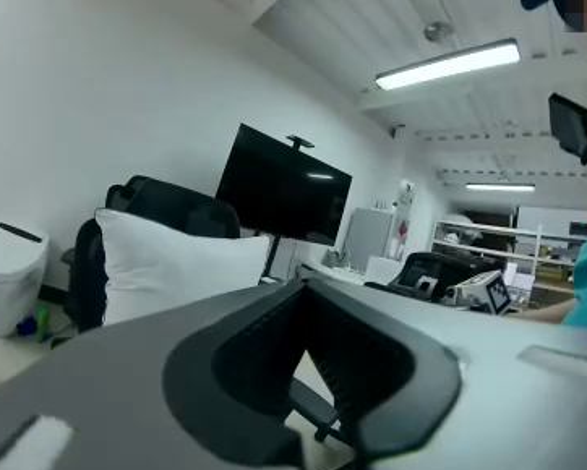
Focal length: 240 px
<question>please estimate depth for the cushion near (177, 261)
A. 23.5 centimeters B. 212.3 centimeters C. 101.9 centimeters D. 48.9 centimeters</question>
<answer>D</answer>
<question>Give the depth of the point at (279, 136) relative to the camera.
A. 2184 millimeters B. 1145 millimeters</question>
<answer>A</answer>
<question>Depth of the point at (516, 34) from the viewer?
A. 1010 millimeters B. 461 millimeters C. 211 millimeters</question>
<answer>A</answer>
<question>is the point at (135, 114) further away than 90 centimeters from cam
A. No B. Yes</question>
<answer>B</answer>
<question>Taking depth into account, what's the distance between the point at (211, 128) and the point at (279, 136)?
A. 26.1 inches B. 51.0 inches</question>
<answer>A</answer>
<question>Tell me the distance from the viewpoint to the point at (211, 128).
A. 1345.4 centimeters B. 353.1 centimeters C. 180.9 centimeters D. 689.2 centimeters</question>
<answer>C</answer>
